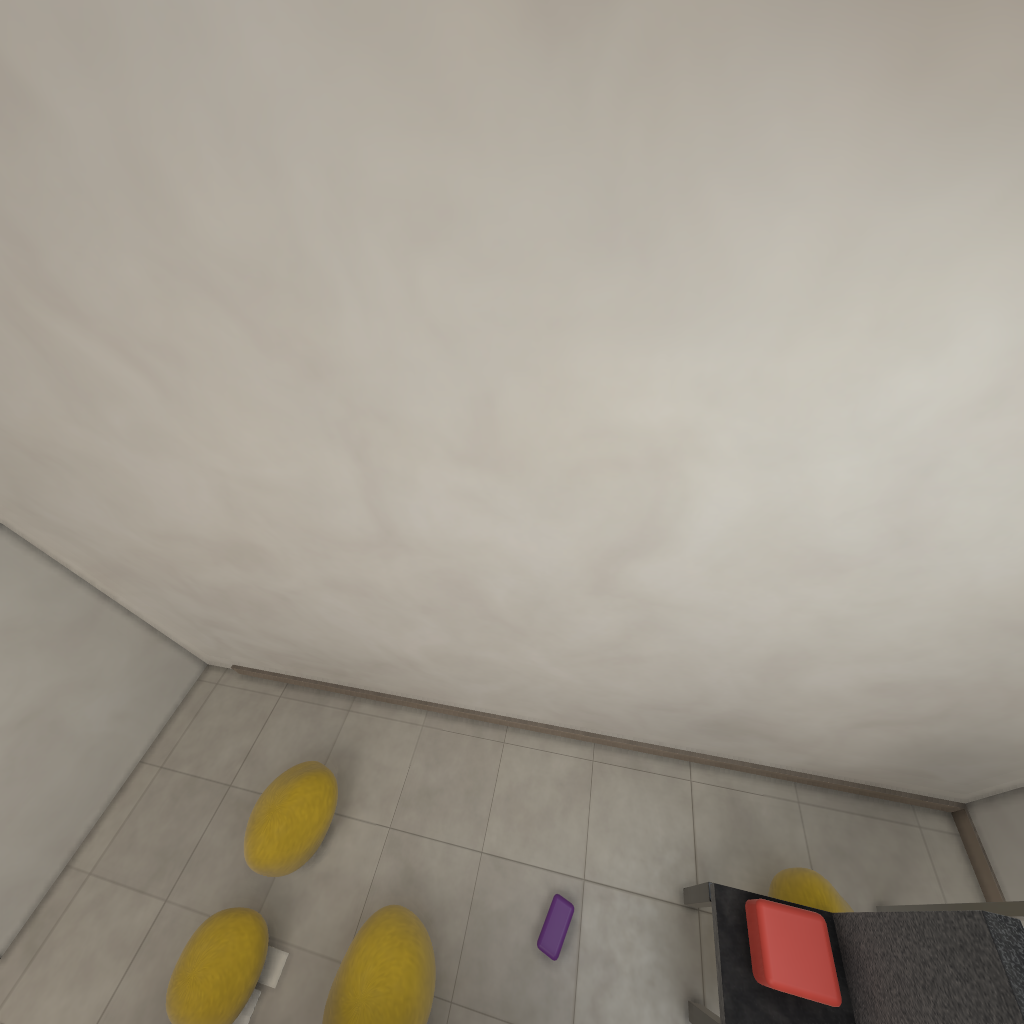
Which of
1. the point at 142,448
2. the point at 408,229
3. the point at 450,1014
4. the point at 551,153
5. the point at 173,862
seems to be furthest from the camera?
the point at 173,862

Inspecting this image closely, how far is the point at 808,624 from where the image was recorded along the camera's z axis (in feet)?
3.597

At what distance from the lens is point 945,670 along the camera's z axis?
1117 mm

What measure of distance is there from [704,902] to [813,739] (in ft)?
2.267

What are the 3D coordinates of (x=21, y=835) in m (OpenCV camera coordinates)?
(-2.140, 1.411, 1.858)

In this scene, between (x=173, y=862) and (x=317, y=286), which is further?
(x=173, y=862)

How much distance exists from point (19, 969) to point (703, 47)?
3569 mm

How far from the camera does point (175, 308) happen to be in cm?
79.7

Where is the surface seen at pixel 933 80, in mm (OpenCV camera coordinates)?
(415, -424, 419)

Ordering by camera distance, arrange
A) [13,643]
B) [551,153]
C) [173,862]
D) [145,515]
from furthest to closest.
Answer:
[173,862] → [13,643] → [145,515] → [551,153]

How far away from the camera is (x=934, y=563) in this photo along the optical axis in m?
0.863

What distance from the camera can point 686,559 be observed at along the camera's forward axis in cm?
101.2

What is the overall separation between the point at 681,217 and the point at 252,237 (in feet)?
2.098

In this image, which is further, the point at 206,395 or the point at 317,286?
the point at 206,395

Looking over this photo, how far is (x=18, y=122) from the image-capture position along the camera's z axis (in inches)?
24.40

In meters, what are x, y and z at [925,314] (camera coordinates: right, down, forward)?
(0.544, -0.260, 0.560)

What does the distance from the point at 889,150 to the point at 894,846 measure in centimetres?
248.2

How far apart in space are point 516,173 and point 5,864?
316.7 cm

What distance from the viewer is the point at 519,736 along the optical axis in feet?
7.207

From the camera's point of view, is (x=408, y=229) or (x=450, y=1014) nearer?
(x=408, y=229)

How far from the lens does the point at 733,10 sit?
41.3 centimetres

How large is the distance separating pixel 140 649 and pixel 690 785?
2.883 meters

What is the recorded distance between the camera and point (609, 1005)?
1546 mm
